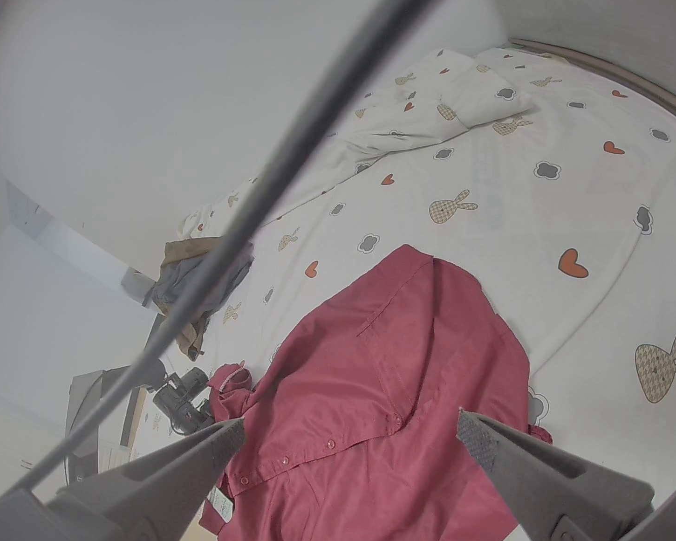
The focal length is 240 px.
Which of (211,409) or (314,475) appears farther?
(211,409)

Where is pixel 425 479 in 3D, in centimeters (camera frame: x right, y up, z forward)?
(8.3, -19.9, 17.0)

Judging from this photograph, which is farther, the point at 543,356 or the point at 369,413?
the point at 369,413

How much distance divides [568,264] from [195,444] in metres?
0.370

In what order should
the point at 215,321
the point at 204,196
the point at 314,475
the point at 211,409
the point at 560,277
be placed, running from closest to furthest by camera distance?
the point at 560,277
the point at 314,475
the point at 211,409
the point at 215,321
the point at 204,196

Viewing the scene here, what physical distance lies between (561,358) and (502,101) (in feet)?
1.698

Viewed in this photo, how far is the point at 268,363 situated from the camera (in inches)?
17.60

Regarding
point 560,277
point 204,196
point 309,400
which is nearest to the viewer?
point 560,277

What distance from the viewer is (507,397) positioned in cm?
18.3

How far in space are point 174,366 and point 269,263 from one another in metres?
0.569

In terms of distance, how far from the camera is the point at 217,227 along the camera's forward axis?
1.106 metres

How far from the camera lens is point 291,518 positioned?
22.3 cm

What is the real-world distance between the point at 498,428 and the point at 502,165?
18.10 inches

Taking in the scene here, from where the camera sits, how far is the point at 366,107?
2.620 ft

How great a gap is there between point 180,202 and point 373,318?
5.016ft

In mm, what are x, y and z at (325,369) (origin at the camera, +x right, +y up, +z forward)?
(-19, -146, 341)

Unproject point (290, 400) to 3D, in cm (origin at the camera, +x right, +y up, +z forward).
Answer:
(-7.8, -20.3, 34.7)

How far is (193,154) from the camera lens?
44.62 inches

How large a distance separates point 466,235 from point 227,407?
1.617 ft

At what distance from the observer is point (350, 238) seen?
0.508m

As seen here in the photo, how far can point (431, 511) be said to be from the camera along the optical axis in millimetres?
157

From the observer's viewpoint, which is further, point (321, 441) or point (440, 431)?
point (321, 441)

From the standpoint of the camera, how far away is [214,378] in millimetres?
415
